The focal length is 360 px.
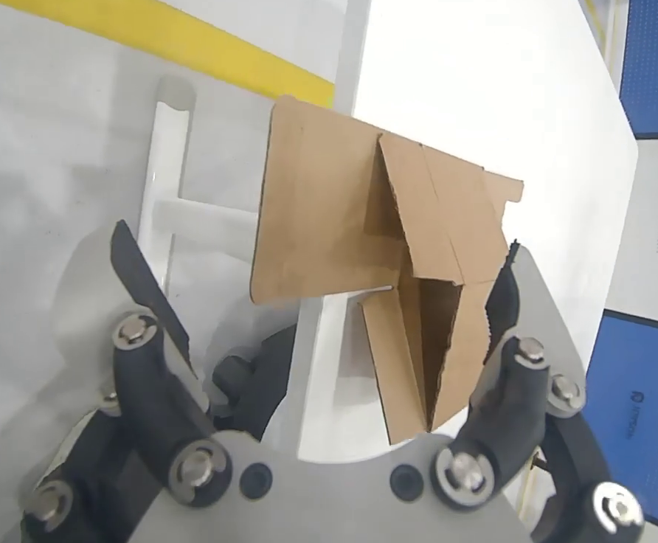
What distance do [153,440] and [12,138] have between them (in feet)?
2.14

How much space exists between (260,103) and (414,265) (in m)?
0.73

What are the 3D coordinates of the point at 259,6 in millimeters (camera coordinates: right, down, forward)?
(-152, -571, 695)

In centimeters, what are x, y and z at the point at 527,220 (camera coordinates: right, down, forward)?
(19.6, -5.0, 33.8)

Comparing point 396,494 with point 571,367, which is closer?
point 396,494

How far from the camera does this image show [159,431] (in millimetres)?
72

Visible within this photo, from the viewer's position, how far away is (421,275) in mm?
149

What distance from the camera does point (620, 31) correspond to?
2650 millimetres

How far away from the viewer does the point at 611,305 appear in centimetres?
285.1

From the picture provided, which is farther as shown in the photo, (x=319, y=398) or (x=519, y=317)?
(x=319, y=398)

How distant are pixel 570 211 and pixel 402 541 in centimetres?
51.5

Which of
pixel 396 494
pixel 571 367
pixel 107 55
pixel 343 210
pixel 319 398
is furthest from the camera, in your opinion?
pixel 107 55

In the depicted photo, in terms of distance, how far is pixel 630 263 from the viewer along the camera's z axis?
8.964ft

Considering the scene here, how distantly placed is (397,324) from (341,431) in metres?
0.07

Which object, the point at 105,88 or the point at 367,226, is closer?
the point at 367,226

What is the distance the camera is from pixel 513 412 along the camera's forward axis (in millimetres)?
73

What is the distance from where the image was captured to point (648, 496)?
2684 millimetres

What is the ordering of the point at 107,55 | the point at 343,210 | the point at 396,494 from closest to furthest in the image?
1. the point at 396,494
2. the point at 343,210
3. the point at 107,55

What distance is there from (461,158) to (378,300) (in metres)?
0.11

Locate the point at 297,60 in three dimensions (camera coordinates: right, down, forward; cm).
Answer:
(-7.6, -50.2, 79.0)

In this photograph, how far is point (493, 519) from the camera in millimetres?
58

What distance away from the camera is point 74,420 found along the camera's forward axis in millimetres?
651

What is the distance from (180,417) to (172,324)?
0.03 metres
